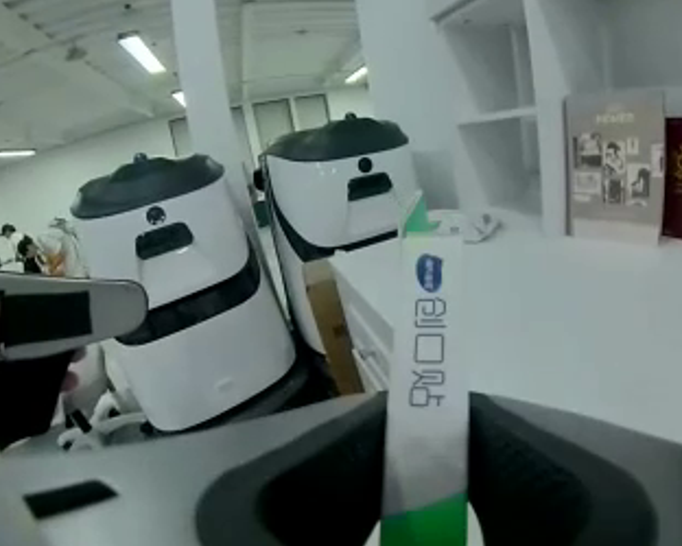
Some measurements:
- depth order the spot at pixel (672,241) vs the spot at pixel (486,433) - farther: the spot at pixel (672,241)
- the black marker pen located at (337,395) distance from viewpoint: not found
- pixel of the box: (425,394)
